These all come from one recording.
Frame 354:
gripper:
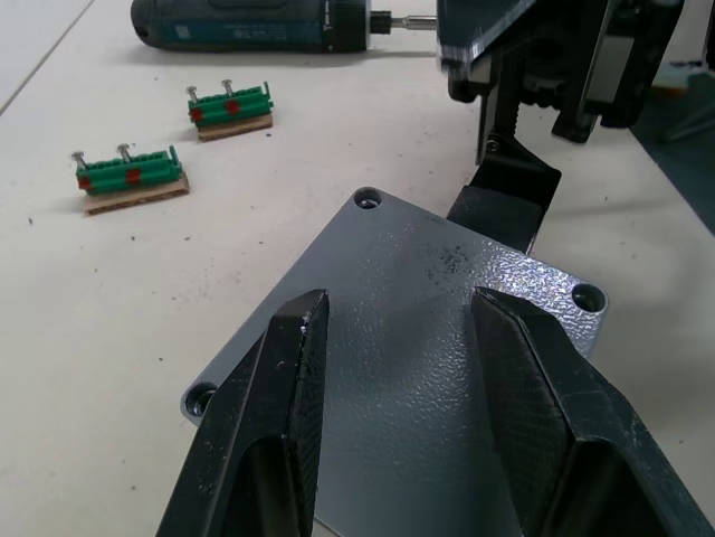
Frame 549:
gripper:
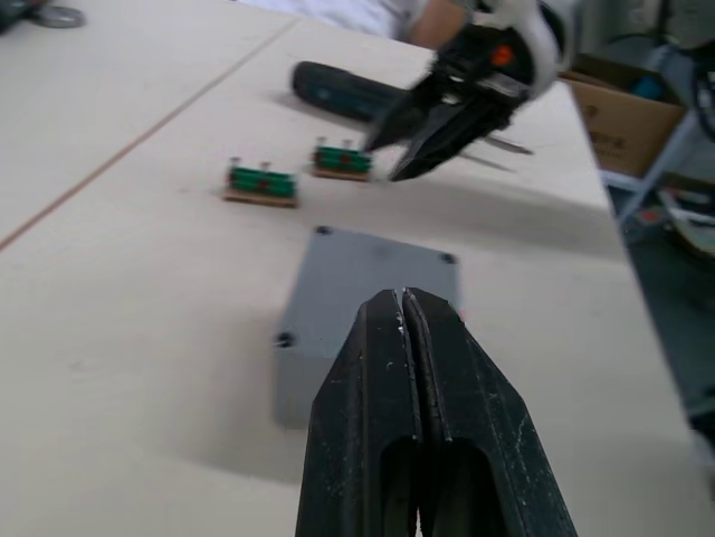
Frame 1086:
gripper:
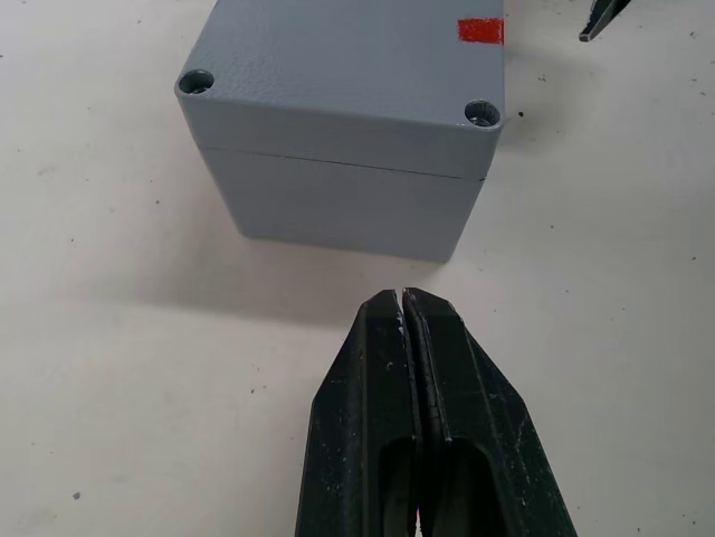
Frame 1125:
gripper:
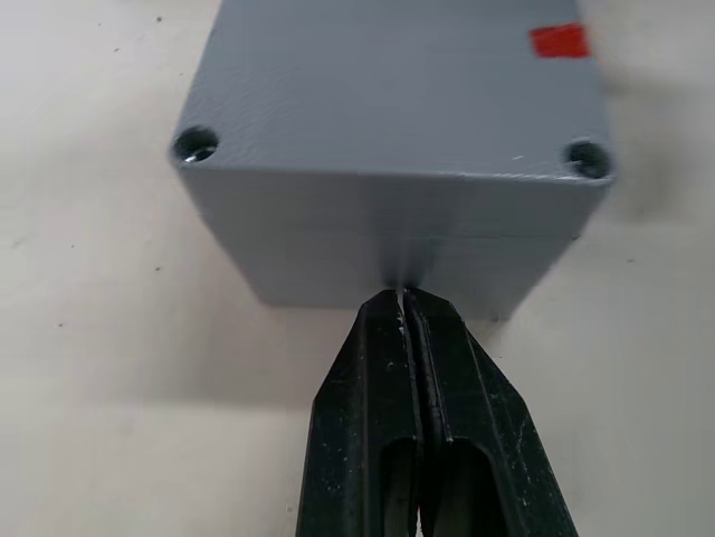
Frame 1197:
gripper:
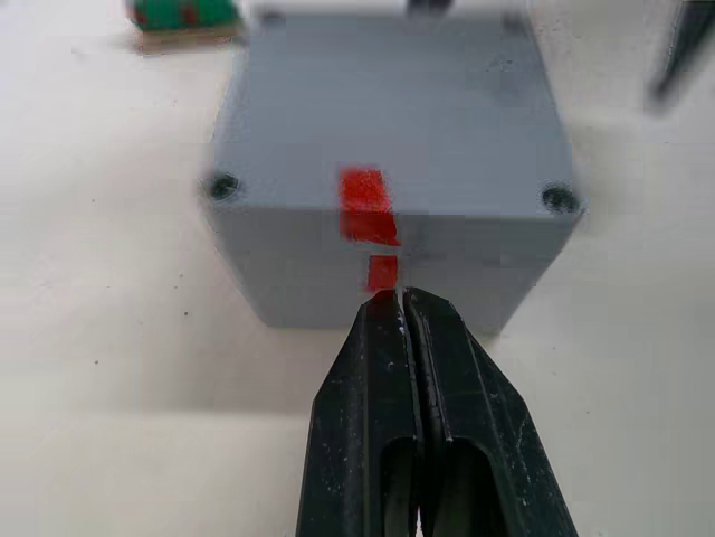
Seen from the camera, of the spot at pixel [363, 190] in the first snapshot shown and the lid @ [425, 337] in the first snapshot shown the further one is the spot at pixel [363, 190] in the first snapshot shown.
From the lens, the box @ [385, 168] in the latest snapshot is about 8.4 centimetres away.
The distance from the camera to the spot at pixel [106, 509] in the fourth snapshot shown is 9.6 centimetres.
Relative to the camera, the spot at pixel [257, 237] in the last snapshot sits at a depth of 8.7 centimetres.
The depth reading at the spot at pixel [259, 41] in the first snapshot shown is 31.1 centimetres.
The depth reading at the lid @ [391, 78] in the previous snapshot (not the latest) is 7.3 centimetres.
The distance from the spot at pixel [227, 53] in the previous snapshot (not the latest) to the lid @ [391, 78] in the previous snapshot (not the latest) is 3.0 centimetres.
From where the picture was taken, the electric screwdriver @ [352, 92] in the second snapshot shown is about 40.6 centimetres away.
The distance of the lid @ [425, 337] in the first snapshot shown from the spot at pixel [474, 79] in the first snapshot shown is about 10.2 centimetres.
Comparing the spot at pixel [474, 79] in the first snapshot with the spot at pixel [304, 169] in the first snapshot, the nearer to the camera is the spot at pixel [474, 79] in the first snapshot.
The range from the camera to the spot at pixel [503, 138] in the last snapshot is 8.8 centimetres.
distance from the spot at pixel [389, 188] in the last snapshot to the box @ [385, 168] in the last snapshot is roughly 0.5 centimetres
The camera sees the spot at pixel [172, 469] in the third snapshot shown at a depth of 11.0 centimetres.
